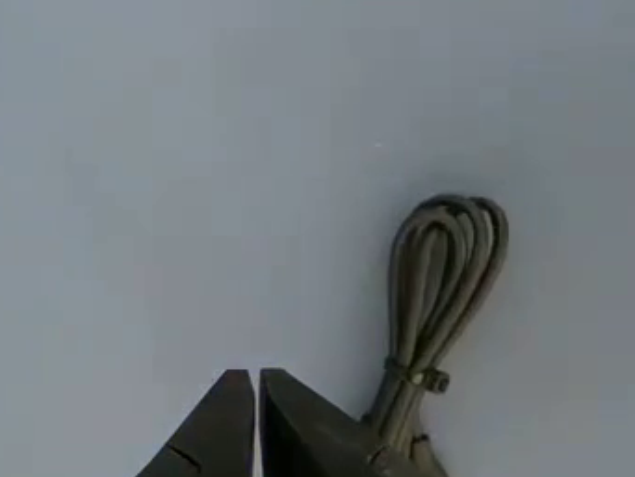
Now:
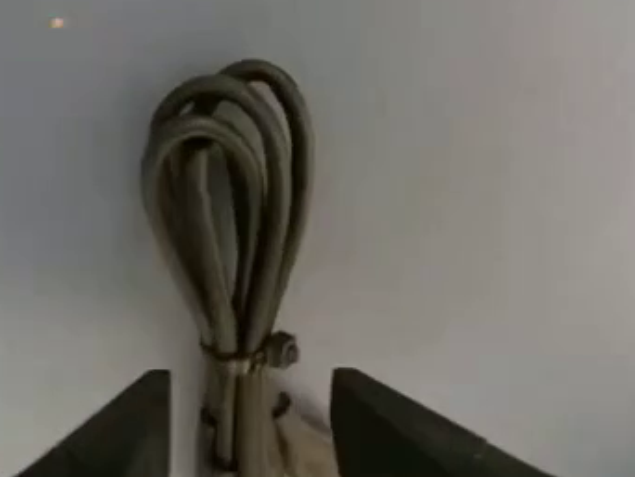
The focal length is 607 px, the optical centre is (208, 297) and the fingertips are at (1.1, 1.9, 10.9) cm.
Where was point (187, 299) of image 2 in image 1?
[395, 325]
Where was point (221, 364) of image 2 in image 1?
[397, 370]
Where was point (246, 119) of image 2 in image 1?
[469, 223]
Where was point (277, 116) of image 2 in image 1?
[488, 230]
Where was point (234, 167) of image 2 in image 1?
[452, 243]
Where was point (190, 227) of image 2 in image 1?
[410, 274]
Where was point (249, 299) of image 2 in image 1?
[431, 333]
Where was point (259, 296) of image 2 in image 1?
[438, 331]
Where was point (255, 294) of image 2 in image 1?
[436, 330]
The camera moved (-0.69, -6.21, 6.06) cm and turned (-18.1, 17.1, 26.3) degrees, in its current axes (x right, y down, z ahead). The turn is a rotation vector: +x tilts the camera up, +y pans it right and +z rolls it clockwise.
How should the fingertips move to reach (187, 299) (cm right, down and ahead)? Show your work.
Same point in image 1: (395, 325)
Lens distortion: small
Corrected for the turn = (395, 325) rotated by (18.1, -17.1, -26.3) degrees = (166, 91)
Disparity in y = 91 - 299 = -208 px
Pixels from centre = 91 - 297 = -206 px
Depth = (focal length · move down - pixels from centre · move ahead) / disparity = (607 · (-6.21) - (-206) · 6.06) / (-208) = (-3769.47 - (-1248.36)) / (-208) = -2521.11 / (-208) = 12.1 cm
Right of the camera = (x - centre x) · depth / focal length = (187 - 208) · 12.1 / 607 = -0.4 cm
Down from the camera = (y - centre y) · depth / focal length = (299 - 297) · 12.1 / 607 = 0.0 cm
From the fingertips = (right, down, depth) - fingertips = (-0.4, 0.0, 12.1) - (1.1, 1.9, 10.9) = (-1.5, -1.9, 1.2) cm
Between the fingers? no
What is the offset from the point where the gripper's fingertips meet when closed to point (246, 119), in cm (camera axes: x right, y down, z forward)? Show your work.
Same point in image 1: (469, 223)
Lens distortion: small
Corrected for the turn = (469, 223) rotated by (18.1, -17.1, -26.3) degrees = (190, -44)
Disparity in y = -44 - 119 = -163 px
Pixels from centre = -44 - 297 = -341 px
Depth = (focal length · move down - pixels from centre · move ahead) / disparity = (607 · (-6.21) - (-341) · 6.06) / (-163) = (-3769.47 - (-2066.46)) / (-163) = -1703.01 / (-163) = 10.4 cm
Right of the camera = (x - centre x) · depth / focal length = (246 - 208) · 10.4 / 607 = 0.7 cm
Down from the camera = (y - centre y) · depth / focal length = (119 - 297) · 10.4 / 607 = -3.0 cm
From the fingertips = (right, down, depth) - fingertips = (0.7, -3.0, 10.4) - (1.1, 1.9, 10.9) = (-0.4, -4.9, -0.5) cm
Between the fingers? no
